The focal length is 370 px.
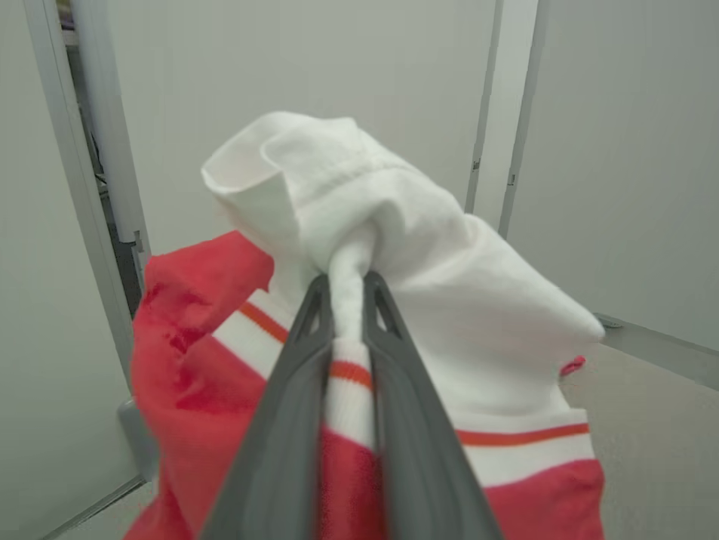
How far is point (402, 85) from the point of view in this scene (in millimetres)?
806

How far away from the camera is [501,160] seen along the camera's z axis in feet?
3.578

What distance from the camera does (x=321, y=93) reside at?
0.662 metres

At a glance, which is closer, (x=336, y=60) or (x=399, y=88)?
(x=336, y=60)

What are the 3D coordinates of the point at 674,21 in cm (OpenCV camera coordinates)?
(62.5, -49.3, 69.1)

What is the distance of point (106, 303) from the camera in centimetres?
51.1

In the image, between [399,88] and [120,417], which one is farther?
[399,88]

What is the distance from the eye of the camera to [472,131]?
3.521 ft

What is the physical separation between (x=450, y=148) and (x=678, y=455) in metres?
0.834

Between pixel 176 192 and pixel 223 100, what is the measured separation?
0.513 ft

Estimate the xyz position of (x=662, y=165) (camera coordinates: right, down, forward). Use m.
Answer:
(0.650, -0.225, 0.772)

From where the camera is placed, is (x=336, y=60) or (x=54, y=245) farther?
(x=336, y=60)

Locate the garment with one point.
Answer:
[431, 300]

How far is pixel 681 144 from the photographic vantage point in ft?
2.415

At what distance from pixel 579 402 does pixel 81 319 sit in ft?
2.137

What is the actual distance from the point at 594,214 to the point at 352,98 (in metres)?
0.653

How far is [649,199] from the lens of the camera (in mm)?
810

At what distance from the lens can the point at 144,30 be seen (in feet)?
1.467
